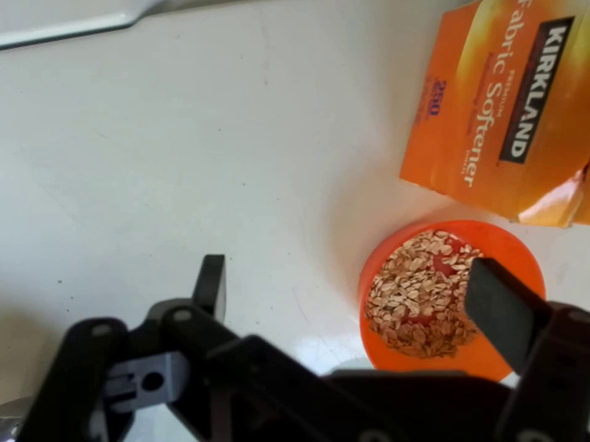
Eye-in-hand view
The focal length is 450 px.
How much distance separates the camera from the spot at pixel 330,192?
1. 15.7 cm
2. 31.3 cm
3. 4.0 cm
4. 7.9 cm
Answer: 2. 31.3 cm
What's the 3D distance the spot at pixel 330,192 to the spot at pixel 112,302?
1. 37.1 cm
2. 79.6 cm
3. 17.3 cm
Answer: 3. 17.3 cm
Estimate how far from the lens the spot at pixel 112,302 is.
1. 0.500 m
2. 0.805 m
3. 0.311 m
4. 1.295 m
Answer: 3. 0.311 m
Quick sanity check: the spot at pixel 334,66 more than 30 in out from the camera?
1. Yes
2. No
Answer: 2. No
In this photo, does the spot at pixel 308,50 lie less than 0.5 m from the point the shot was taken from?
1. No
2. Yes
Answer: 2. Yes
